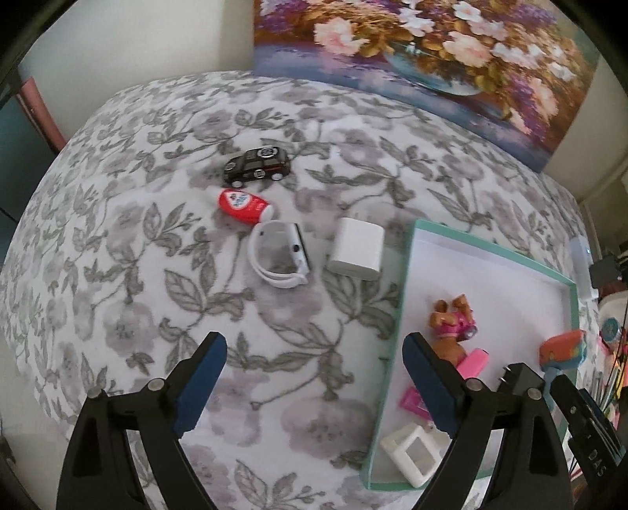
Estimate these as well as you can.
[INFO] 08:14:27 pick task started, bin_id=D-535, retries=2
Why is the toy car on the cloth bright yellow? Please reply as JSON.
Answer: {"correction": "The toy car is not yellow; it is black."}
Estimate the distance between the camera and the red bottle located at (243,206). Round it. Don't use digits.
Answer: Twenty-one centimetres
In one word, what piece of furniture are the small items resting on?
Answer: Table
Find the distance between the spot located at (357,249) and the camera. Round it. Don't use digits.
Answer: Nineteen centimetres
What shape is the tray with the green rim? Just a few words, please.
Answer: Rectangular, with a raised rim
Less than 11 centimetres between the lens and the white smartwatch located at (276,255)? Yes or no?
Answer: No
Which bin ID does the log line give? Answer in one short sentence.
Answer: The bin ID is D-535.
